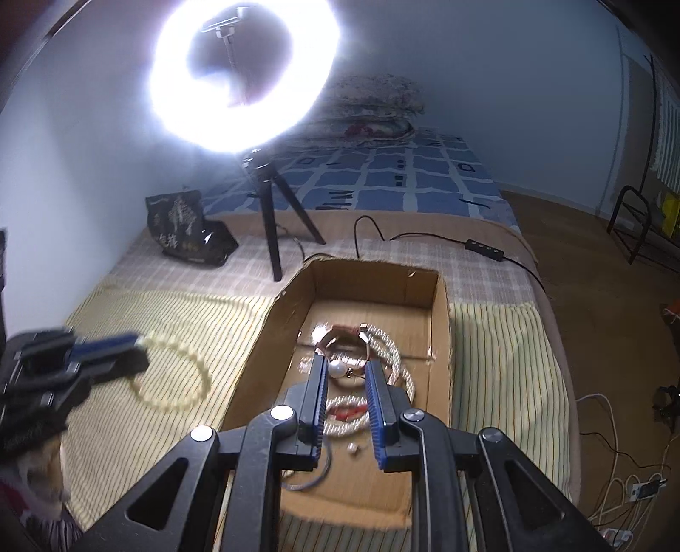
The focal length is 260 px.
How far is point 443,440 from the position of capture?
0.220ft

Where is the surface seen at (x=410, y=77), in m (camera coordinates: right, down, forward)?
(0.370, -1.183, 1.010)

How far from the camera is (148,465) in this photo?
19.7 cm

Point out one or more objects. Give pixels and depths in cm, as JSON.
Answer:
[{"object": "pearl earring", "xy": [340, 368], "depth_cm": 26.4}]

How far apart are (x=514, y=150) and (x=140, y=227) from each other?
1.857m

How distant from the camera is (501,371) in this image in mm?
245

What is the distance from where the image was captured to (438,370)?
230 millimetres

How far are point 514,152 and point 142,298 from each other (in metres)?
1.831

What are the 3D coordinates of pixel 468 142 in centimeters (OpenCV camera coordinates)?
(73.9, -89.4, 120.6)

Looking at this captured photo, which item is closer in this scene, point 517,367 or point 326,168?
point 517,367

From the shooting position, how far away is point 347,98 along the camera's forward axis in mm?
793

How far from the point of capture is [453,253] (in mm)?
401

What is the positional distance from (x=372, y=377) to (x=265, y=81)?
34.0 centimetres

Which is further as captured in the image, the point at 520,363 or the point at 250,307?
the point at 250,307

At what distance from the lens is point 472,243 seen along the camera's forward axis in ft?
1.321

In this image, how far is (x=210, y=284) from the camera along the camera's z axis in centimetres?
41.3

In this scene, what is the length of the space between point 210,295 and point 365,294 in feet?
0.802

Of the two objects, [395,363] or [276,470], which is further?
[395,363]
